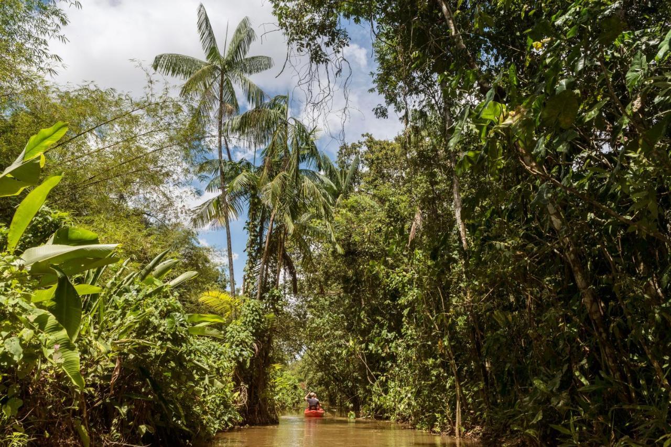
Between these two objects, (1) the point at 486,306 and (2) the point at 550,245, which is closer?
(2) the point at 550,245

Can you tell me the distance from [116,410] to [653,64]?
18.3 ft

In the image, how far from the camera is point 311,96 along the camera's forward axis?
15.1 ft

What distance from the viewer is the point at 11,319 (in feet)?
10.8

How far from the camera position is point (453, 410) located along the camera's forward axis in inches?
376

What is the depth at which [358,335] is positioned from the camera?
50.6ft

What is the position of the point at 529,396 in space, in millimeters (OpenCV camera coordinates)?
(1733, 1544, 4258)

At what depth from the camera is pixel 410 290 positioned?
33.8ft

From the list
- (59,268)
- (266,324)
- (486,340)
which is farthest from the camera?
(266,324)

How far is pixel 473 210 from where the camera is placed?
3.83 metres

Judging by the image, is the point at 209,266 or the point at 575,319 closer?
the point at 575,319

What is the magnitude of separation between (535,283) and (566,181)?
177 cm

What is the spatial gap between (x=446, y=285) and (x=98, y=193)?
7480 mm

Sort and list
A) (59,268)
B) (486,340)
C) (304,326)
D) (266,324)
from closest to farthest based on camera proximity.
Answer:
(59,268) → (486,340) → (266,324) → (304,326)

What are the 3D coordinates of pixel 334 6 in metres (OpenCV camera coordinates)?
(-0.01, -2.36, 5.19)

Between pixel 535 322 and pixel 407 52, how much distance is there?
11.7 ft

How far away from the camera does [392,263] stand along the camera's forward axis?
1155cm

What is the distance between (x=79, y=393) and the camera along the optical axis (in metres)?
4.14

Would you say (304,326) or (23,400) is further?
(304,326)

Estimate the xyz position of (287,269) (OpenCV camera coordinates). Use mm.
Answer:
(-1555, 1479, 15469)

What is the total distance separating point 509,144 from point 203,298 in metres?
10.1

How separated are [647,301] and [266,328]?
1047cm

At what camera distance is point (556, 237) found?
181 inches
